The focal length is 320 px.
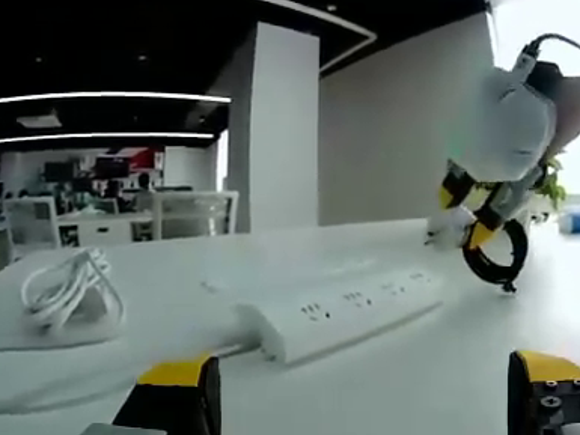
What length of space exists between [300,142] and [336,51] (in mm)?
1185

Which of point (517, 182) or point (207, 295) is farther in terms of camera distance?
point (207, 295)

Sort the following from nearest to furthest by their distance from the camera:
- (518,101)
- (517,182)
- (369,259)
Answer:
(518,101) → (517,182) → (369,259)

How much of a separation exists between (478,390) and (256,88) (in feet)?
9.649

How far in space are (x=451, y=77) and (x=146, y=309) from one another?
2768mm

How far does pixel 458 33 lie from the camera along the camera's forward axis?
213.7 cm

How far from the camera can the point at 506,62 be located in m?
1.890

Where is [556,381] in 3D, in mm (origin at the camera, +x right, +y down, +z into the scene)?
(74, 50, 58)

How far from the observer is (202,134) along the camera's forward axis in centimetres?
514.4

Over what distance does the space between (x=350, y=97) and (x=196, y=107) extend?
2899 millimetres

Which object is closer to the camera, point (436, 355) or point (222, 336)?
point (436, 355)

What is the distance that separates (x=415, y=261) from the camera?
0.522 metres

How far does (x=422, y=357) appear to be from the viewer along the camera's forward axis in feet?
0.677

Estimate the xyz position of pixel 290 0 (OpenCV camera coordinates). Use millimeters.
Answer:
(-98, -1890, 2336)

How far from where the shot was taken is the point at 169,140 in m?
5.225

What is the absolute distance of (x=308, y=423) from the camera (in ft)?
0.489

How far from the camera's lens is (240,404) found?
0.558ft

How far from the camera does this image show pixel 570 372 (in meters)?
0.059

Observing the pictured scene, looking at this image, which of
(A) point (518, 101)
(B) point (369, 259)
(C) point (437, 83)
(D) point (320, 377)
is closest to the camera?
(A) point (518, 101)

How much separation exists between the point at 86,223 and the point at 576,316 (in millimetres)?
2486

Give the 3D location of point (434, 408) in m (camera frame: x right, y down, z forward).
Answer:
(0.077, 0.111, 0.145)

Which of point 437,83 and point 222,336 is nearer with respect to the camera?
point 222,336

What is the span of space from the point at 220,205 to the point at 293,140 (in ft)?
5.115
